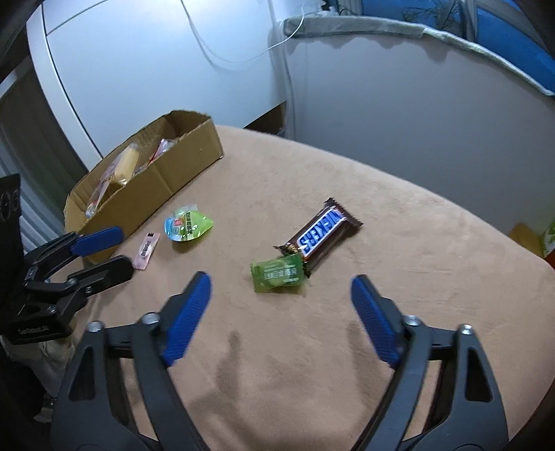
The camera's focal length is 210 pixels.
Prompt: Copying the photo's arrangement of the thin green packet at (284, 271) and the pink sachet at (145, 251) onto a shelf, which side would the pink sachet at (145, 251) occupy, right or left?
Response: left

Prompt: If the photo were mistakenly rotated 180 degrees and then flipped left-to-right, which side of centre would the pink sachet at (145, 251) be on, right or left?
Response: left

